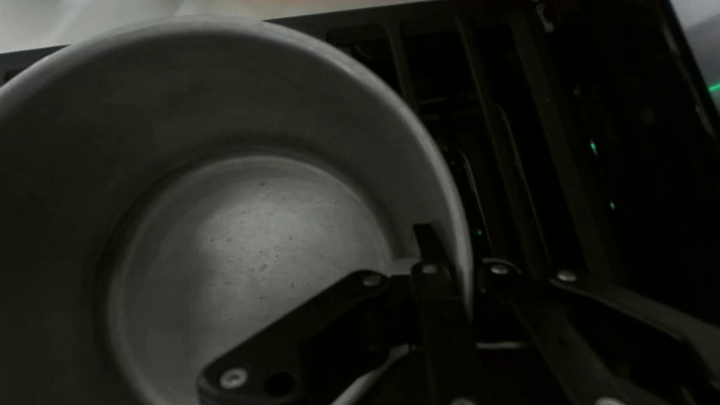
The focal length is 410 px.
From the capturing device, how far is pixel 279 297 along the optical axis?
202 mm

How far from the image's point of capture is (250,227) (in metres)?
0.207

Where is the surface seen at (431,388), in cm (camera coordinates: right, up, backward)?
(1.2, -3.2, -7.2)

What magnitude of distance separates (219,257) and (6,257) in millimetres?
81

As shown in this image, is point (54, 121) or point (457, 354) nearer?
point (457, 354)

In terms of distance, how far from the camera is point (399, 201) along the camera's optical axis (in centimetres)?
18.2

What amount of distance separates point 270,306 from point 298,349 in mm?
116

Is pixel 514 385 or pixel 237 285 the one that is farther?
pixel 237 285

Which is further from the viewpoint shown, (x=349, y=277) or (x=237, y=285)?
(x=237, y=285)

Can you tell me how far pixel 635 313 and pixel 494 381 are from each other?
1.84 inches

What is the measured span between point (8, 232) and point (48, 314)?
1.56 inches

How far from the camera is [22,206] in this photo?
6.40 inches

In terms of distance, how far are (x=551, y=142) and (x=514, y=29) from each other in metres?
0.087

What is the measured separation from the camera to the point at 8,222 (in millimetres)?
161

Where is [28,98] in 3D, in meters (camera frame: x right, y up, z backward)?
(-0.115, 0.036, -0.142)

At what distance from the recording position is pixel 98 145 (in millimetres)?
173

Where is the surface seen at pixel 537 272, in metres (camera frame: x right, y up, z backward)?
(0.103, -0.040, -0.243)

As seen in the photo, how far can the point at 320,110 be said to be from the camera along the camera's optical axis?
17.4 cm

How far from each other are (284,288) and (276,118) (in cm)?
8.2

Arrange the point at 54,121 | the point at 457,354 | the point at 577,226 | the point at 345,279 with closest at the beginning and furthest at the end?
the point at 457,354
the point at 345,279
the point at 54,121
the point at 577,226

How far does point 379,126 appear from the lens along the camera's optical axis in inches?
6.16

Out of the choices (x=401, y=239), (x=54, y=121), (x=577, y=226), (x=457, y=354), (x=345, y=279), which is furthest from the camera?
(x=577, y=226)

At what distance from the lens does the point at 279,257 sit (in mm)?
205
